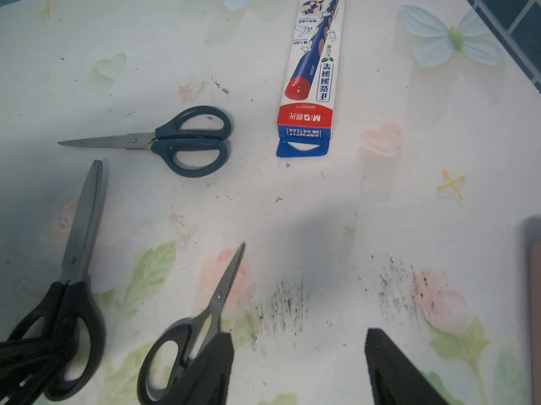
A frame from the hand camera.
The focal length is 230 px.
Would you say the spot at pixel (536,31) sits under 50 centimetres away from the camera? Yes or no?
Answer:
yes
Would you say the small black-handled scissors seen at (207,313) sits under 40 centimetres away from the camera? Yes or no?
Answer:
yes
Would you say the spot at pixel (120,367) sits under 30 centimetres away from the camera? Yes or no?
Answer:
yes
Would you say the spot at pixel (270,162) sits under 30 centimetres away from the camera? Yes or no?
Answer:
yes
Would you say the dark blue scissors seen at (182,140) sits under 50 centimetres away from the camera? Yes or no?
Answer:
yes
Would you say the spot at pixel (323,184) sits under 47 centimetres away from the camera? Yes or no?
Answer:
yes
